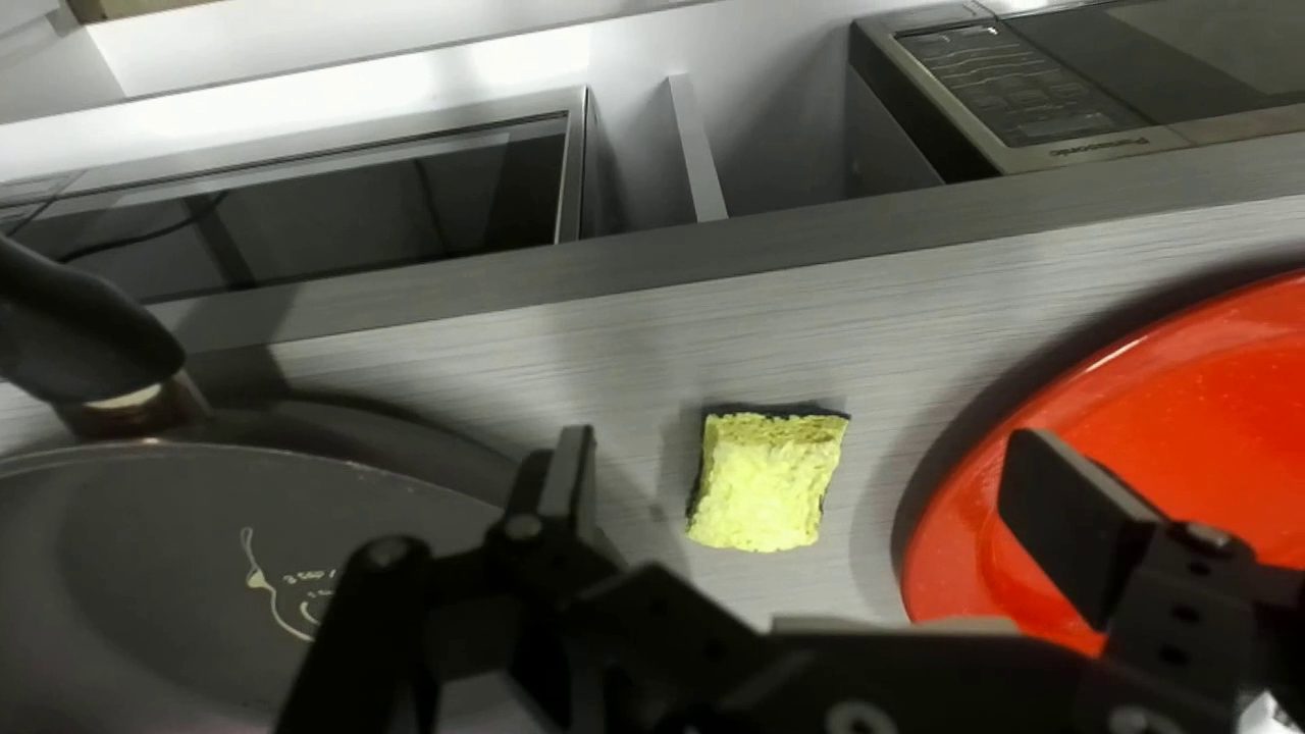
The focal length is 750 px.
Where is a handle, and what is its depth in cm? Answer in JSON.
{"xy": [88, 350], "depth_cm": 18.8}
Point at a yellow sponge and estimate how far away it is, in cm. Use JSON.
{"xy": [772, 455], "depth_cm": 27.2}
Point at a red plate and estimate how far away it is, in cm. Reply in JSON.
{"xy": [1180, 406], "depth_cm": 28.1}
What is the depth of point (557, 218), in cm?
43.5
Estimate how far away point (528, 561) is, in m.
0.11
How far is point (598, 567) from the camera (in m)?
0.11
